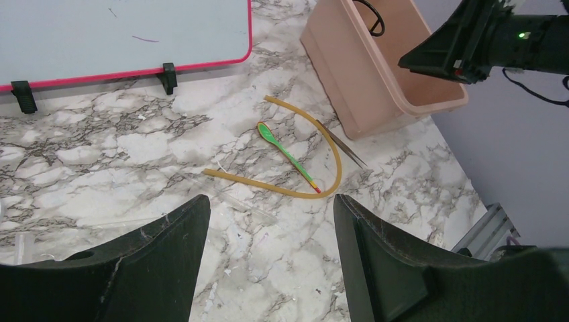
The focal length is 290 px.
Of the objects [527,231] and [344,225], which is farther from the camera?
[527,231]

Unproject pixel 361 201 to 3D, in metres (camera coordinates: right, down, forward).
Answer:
(0.129, 0.064, 0.500)

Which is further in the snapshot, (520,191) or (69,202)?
(520,191)

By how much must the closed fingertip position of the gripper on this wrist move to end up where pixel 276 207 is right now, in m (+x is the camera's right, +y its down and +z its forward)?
(-0.008, 0.043, 0.266)

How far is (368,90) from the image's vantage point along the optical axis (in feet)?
1.52

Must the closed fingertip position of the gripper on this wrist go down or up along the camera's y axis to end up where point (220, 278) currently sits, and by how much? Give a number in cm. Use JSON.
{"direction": "down", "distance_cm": 11.6}

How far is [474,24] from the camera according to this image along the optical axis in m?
0.34

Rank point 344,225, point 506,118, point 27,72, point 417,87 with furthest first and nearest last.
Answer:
point 506,118
point 417,87
point 27,72
point 344,225

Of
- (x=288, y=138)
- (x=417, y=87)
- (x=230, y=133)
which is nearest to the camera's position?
(x=230, y=133)

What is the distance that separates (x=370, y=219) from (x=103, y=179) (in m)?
0.32

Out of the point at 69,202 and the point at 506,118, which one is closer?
the point at 69,202

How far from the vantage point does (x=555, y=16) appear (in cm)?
29.7

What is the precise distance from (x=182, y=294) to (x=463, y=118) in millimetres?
778

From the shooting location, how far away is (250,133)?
1.450 ft

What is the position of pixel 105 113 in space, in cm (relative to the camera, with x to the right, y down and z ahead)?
(-22.1, -6.2, 34.9)

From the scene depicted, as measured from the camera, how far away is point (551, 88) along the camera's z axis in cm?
56.8

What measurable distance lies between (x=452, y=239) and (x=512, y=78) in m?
0.36

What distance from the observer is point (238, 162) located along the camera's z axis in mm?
413

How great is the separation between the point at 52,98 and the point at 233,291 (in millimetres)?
304

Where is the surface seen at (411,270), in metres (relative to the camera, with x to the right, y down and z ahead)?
(0.027, 0.023, 0.062)

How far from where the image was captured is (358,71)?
47.2 cm

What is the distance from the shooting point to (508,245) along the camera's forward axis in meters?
0.67

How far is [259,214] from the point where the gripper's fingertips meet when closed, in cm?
25.6

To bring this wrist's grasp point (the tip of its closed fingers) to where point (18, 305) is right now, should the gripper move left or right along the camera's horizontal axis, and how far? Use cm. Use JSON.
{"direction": "left", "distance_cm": 3.4}

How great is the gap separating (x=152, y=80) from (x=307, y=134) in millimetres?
250

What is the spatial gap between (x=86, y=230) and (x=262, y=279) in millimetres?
205

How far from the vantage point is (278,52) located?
54.0 centimetres
